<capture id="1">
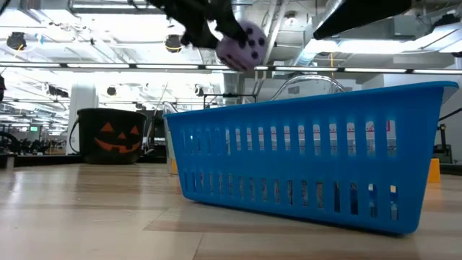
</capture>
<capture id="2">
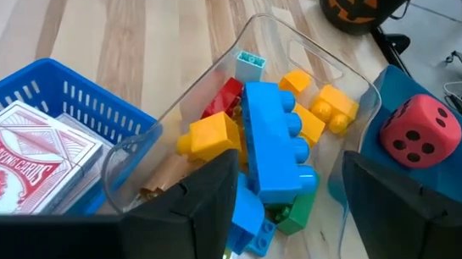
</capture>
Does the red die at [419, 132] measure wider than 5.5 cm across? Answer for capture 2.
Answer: yes
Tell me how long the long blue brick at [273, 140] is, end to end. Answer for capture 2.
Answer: around 12.9 cm
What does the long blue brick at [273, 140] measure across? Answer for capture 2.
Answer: around 6.1 cm
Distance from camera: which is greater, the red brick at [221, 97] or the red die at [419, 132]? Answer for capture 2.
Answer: the red die
